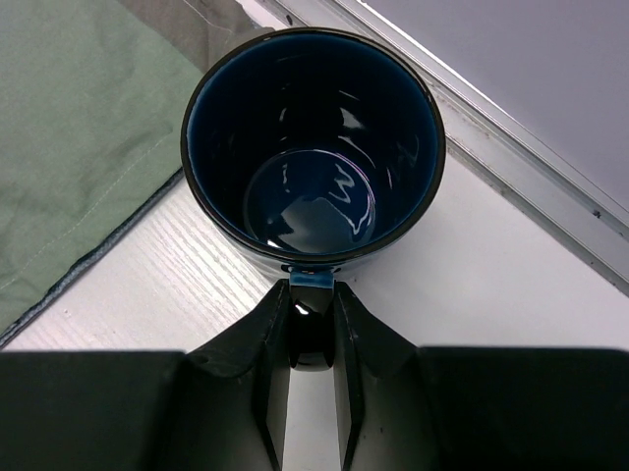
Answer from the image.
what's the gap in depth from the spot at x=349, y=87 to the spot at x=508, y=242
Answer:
5.7 centimetres
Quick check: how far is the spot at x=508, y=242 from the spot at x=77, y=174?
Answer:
23.8 centimetres
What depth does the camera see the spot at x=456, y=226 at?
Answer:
21.2 centimetres
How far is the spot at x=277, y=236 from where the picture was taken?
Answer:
18.2 centimetres
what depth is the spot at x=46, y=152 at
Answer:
21.2 centimetres
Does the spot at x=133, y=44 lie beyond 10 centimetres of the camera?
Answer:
yes
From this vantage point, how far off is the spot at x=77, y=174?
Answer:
20.9 centimetres
